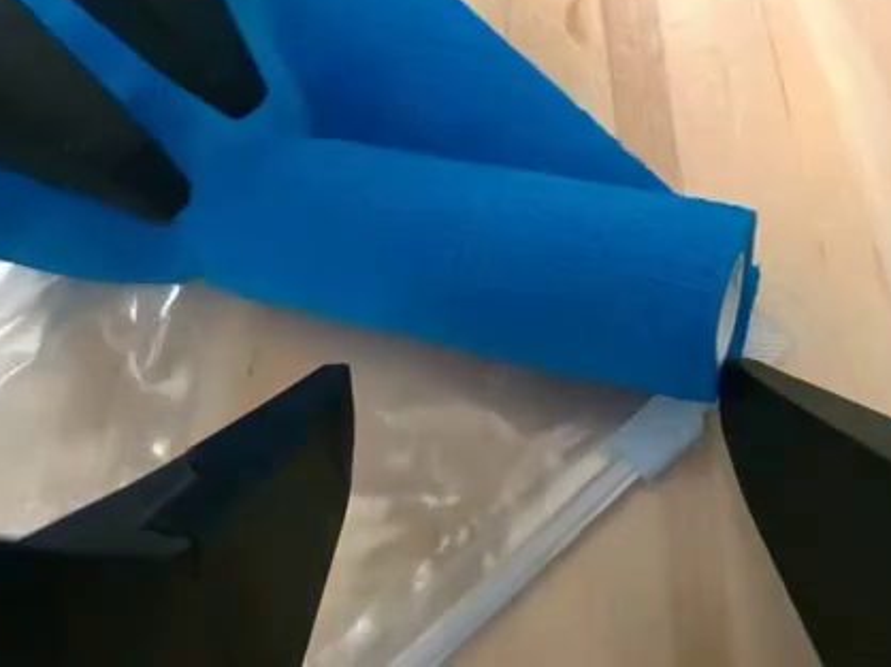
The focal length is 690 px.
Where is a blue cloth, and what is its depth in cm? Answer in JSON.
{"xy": [423, 207], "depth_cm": 11.6}
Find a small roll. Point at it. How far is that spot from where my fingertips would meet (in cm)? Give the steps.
Where the fingertips would meet: at (541, 395), depth ≈ 10.9 cm
Small roll: at (565, 275), depth ≈ 10.3 cm
Ahead = object depth − fingertip depth = 10.3 − 10.9 = -0.6 cm
Right of the fingertips ≈ 0.3 cm
Down from the fingertips ≈ -1.9 cm
Distance = √(ahead² + right² + down²) = √((-0.6)² + 0.3² + (-1.9)²) = 2.0 cm
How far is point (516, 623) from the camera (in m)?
0.110
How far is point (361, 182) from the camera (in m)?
0.123
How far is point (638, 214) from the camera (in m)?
0.104
